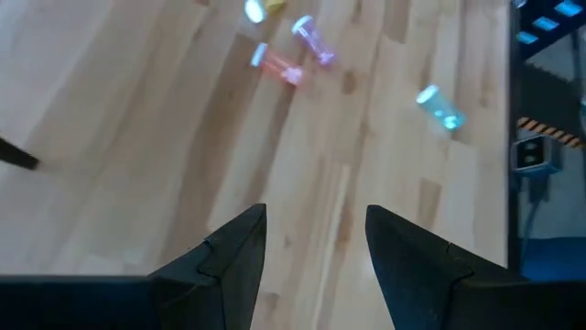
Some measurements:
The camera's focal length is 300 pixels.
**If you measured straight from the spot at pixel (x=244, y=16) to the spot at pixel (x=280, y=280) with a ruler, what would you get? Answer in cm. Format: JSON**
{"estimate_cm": 30.9}

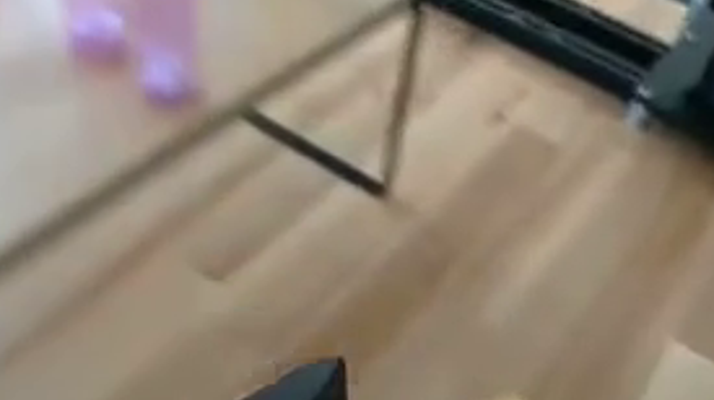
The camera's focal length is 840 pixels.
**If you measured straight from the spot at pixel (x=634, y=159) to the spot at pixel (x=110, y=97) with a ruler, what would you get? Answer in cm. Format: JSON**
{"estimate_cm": 37.8}

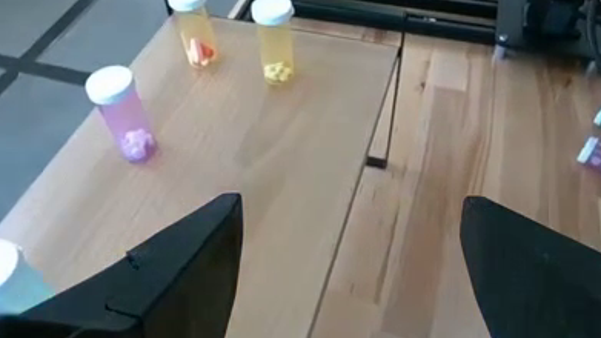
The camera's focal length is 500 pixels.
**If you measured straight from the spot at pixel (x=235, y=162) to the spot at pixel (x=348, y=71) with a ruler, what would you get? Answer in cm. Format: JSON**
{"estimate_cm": 10.8}

